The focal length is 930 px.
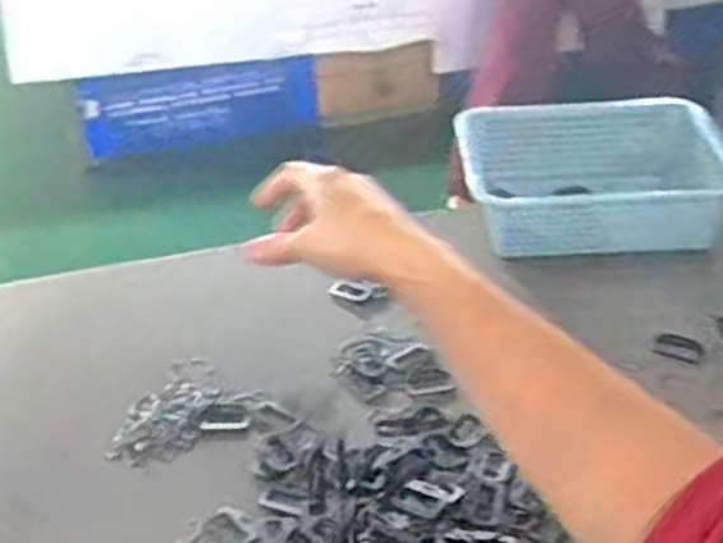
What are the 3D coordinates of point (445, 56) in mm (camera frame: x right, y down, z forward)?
(251, -639, 2771)

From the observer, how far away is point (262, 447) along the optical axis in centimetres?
107.8

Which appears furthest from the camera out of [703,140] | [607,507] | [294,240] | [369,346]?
[703,140]

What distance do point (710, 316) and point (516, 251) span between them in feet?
0.90

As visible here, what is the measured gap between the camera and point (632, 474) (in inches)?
17.54

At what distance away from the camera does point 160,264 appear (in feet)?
4.55

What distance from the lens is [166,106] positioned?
288.8 cm

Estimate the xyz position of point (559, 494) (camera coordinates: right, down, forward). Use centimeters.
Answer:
(9.9, 11.2, 46.7)

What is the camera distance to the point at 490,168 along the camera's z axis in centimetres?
148.4

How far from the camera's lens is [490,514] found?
0.97m

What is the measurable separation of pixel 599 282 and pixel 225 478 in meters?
0.59

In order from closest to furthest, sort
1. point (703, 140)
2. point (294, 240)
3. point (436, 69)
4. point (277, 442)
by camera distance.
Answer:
point (294, 240) < point (277, 442) < point (703, 140) < point (436, 69)

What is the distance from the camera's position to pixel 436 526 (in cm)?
96.0

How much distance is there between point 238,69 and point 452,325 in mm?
2459

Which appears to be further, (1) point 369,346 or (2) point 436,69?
(2) point 436,69

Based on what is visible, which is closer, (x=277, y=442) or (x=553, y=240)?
(x=277, y=442)

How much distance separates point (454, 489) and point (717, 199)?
56.0cm

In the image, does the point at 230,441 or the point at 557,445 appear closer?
the point at 557,445

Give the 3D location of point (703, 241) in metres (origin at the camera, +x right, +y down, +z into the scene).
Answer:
(0.472, -0.042, 1.300)

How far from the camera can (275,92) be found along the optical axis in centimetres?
290.8

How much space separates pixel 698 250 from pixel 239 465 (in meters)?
0.70

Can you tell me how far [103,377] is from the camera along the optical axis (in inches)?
47.11

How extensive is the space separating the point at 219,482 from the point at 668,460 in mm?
706
